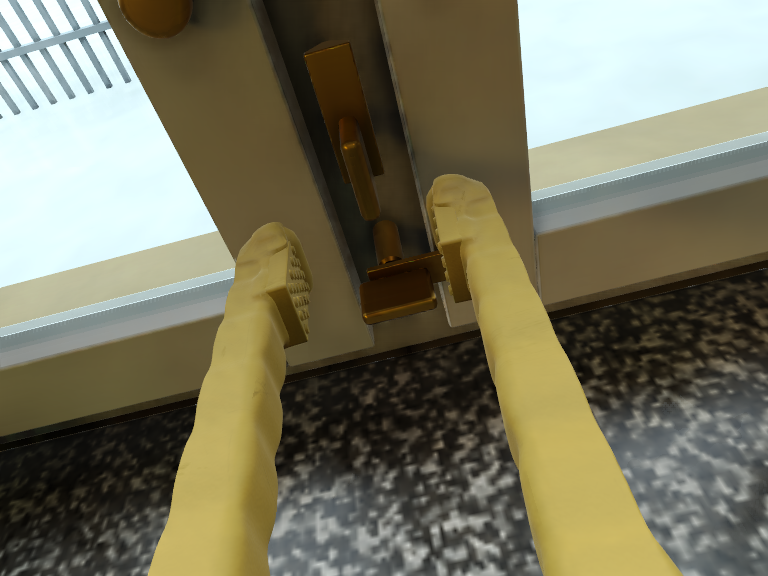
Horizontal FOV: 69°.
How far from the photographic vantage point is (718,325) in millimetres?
333

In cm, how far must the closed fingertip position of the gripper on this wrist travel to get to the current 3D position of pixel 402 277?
9.9

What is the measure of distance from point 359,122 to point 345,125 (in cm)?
1.2

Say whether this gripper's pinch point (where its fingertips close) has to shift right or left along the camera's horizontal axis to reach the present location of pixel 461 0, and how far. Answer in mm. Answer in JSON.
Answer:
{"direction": "right", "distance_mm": 34}

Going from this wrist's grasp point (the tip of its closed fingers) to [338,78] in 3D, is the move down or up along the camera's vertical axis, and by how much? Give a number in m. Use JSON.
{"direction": "up", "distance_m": 0.064}

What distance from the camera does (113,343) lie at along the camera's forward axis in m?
0.299

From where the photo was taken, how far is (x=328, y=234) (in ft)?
0.881

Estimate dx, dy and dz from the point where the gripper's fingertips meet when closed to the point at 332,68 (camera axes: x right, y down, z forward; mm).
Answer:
(-14, -67, 35)

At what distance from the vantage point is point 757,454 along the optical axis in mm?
272

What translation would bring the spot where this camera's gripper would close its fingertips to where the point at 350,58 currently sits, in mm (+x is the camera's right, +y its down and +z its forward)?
(-7, -70, 34)

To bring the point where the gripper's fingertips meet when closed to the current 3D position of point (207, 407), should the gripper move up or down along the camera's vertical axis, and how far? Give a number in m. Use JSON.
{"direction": "down", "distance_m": 0.037}

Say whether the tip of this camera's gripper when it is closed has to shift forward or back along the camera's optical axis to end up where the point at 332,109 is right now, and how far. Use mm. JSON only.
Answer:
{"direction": "forward", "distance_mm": 45}

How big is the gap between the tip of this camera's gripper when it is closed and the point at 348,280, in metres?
0.117

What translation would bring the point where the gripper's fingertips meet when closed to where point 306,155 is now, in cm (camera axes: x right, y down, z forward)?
(-2.9, -4.3, 7.0)

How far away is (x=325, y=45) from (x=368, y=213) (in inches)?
2.51

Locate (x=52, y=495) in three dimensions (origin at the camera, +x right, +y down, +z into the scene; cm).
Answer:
(-21.1, 13.2, 35.5)

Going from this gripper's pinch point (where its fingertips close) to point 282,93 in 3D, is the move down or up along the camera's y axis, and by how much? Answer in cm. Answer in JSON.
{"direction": "up", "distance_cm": 6.3}

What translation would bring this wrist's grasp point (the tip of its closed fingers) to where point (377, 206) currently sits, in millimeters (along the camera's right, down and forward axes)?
(2, -17, 48)

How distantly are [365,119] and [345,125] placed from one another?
0.013 meters

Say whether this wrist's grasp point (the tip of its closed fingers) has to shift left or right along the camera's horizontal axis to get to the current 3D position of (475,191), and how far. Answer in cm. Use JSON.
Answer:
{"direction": "right", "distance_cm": 3.1}
